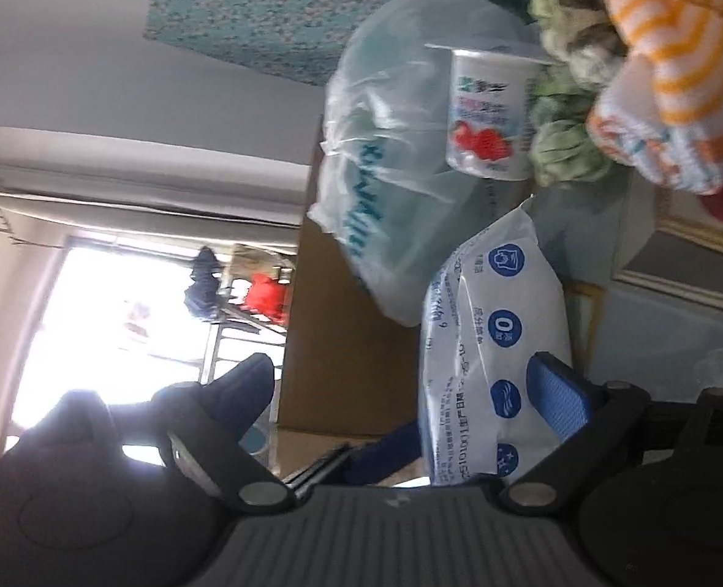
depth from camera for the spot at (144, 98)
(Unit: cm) 185cm
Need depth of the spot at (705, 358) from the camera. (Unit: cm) 11cm
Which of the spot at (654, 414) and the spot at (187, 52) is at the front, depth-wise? The spot at (654, 414)
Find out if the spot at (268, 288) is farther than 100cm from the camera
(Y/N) Y
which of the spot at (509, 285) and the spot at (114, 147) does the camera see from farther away The spot at (114, 147)
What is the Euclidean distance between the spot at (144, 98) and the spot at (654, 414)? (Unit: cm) 228cm
